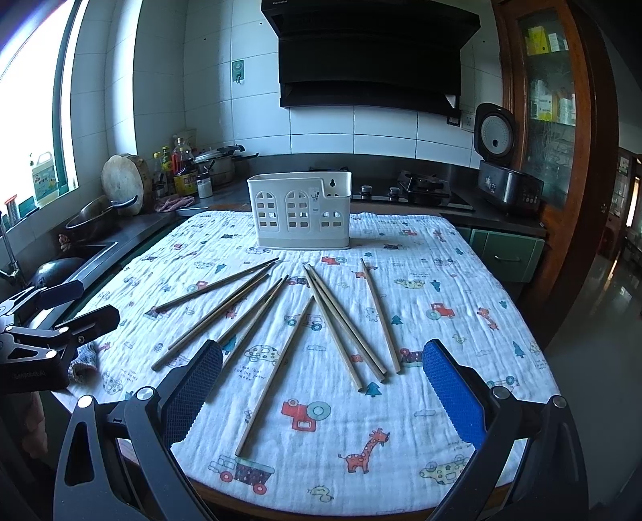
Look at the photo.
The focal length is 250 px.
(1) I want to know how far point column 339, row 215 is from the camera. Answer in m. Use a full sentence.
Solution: The distance between the lens and point column 339, row 215 is 0.450 m.
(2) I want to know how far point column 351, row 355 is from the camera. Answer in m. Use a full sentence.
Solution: The distance between the lens and point column 351, row 355 is 0.267 m.
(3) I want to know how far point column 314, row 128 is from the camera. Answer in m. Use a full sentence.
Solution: The distance between the lens and point column 314, row 128 is 1.119 m.
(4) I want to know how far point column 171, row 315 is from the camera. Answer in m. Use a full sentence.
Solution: The distance between the lens and point column 171, row 315 is 0.324 m.
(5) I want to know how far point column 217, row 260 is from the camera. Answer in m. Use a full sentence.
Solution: The distance between the lens and point column 217, row 260 is 0.462 m.
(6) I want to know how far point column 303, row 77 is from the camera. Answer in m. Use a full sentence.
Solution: The distance between the lens and point column 303, row 77 is 0.895 m.
